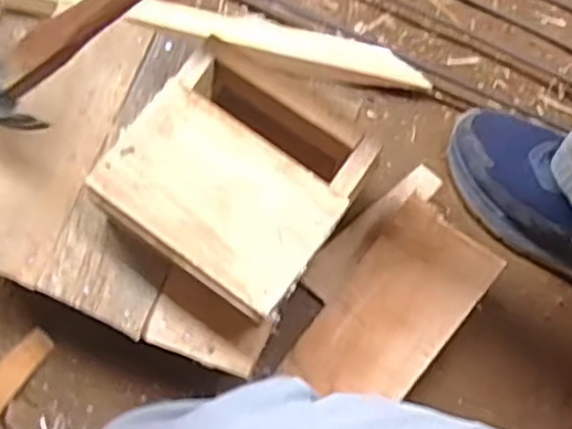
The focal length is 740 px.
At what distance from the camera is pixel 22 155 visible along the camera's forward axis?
578 mm

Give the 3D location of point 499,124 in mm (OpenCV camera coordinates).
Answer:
(192, -81, 665)

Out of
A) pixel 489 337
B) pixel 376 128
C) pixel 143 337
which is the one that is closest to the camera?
pixel 143 337

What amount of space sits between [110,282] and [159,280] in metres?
0.04

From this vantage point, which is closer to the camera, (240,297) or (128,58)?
(240,297)

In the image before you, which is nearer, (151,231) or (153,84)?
(151,231)

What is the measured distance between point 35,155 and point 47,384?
217 millimetres

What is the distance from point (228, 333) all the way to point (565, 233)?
0.28m

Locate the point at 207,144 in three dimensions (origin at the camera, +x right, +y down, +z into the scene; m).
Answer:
(-0.054, -0.048, 0.508)

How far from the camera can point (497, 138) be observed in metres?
0.65

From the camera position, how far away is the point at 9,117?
52.8 cm

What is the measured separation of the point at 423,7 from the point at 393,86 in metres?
0.13

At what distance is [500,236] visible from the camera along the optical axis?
657 mm

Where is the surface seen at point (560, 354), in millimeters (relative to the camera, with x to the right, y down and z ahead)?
(225, 115, 608)

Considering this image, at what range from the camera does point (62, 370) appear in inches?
25.86

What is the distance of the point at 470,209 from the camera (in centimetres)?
67.1

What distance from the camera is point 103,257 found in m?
0.56

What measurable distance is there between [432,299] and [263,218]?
0.17m

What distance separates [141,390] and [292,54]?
0.35m

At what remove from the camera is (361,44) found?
2.394 feet

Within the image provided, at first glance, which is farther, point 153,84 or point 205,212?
point 153,84

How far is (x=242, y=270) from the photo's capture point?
0.49 m

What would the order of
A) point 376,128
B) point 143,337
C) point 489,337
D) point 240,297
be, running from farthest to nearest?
point 376,128
point 489,337
point 143,337
point 240,297
